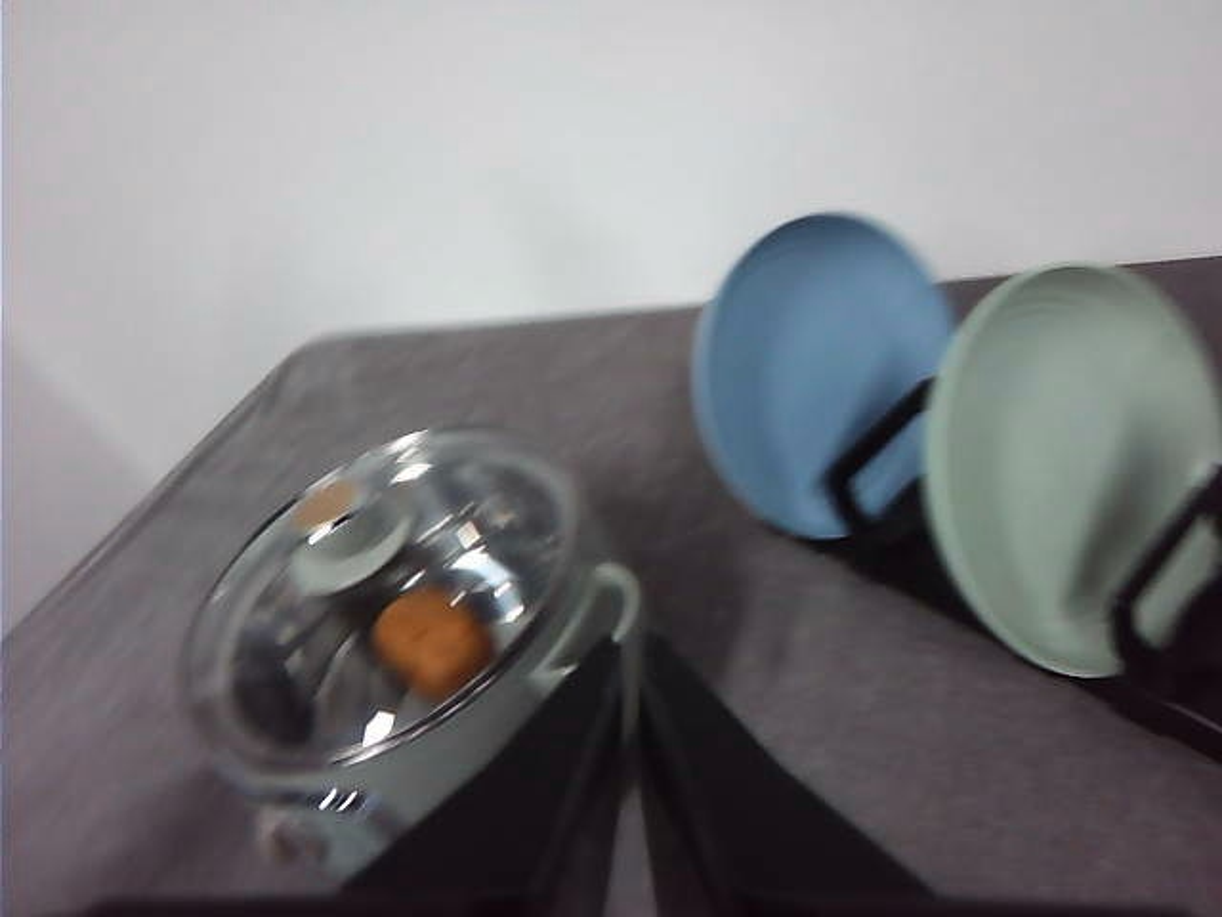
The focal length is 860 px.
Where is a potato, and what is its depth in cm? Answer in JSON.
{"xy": [430, 640], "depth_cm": 49.1}
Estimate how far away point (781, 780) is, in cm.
8.5
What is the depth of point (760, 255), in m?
0.505
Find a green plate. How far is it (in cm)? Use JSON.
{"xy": [1060, 461], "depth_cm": 44.7}
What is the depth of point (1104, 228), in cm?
67.2
